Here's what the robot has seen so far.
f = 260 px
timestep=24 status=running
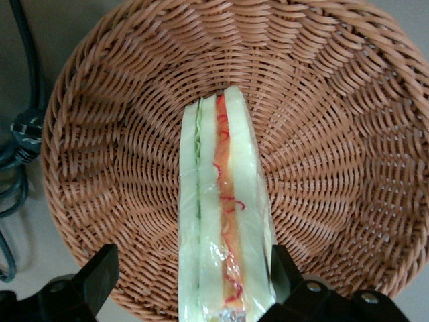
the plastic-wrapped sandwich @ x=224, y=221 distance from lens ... 14.5 cm.
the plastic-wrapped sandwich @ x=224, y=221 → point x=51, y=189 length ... 14.6 cm.
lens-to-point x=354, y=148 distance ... 20.7 cm.
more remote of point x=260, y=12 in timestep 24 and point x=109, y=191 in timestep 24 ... Point x=109, y=191 in timestep 24.
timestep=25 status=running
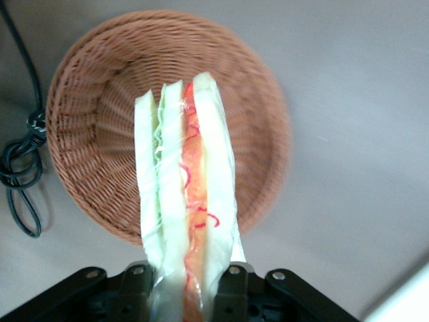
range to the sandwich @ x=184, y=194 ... 12.0 cm.
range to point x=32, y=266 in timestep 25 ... 46.7 cm.
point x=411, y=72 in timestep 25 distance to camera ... 30.0 cm.
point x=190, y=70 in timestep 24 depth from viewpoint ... 20.3 cm.
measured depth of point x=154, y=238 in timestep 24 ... 25.7 cm.
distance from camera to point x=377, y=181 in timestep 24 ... 20.3 cm.
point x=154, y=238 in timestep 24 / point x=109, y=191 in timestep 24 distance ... 6.4 cm.
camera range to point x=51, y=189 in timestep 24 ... 20.2 cm.
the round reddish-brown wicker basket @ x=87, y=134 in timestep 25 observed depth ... 34.5 cm.
